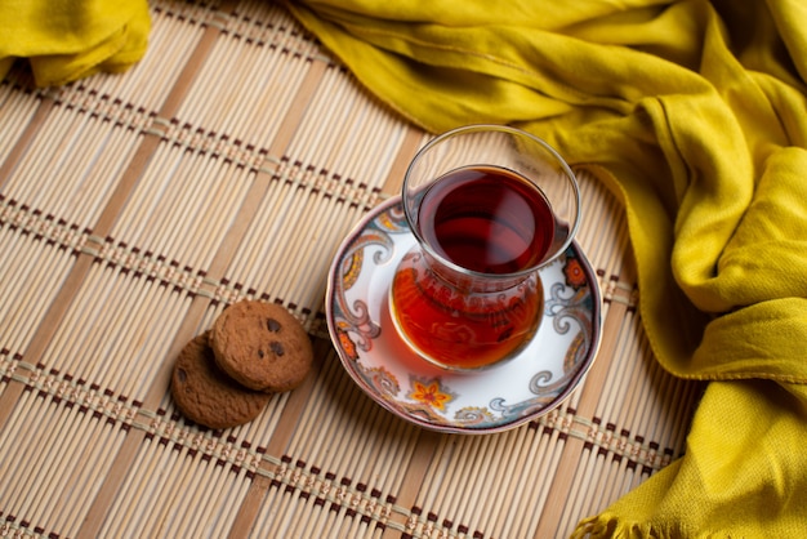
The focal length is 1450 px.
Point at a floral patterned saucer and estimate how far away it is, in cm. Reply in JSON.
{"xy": [441, 386], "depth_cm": 56.3}
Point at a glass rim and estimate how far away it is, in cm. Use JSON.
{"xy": [500, 130], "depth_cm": 55.4}
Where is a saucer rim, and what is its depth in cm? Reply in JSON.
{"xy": [454, 427], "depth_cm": 54.9}
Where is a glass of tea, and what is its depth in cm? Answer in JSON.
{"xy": [480, 244], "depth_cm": 55.2}
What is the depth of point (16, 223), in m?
0.613
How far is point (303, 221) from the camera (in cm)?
62.1
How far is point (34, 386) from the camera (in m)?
0.584
